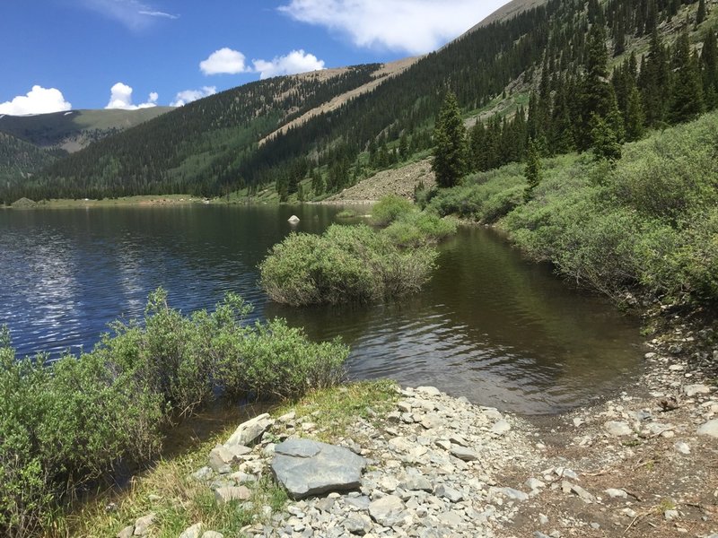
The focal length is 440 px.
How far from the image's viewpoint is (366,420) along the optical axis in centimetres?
1262

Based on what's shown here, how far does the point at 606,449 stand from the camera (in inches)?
447

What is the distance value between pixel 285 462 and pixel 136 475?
4.85 metres

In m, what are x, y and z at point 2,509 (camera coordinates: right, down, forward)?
(-7.09, 4.79, 8.78)

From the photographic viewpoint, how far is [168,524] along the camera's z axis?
27.9 feet

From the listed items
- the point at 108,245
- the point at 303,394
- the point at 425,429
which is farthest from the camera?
the point at 108,245

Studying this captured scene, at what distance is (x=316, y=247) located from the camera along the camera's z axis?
31797mm

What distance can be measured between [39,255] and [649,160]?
71.7 meters

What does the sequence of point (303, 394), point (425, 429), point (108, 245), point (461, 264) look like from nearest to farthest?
point (425, 429) → point (303, 394) → point (461, 264) → point (108, 245)

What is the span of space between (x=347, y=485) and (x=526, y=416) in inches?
304

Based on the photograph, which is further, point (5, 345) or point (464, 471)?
point (5, 345)

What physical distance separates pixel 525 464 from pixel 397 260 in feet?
73.5

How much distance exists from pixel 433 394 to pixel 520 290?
19.5m

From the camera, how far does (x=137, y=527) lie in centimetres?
885

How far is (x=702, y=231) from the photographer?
57.6ft

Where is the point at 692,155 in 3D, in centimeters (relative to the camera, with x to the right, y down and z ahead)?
(1997, -680, 2647)

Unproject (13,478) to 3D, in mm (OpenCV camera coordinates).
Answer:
(-6950, 4209, 8875)

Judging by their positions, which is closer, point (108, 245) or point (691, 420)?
point (691, 420)

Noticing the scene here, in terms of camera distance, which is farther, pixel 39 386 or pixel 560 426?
pixel 560 426

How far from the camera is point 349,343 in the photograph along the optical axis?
23.1 m

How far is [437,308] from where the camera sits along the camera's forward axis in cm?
2934

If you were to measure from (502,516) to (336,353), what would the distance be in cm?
882

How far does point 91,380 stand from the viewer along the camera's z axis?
12781 mm
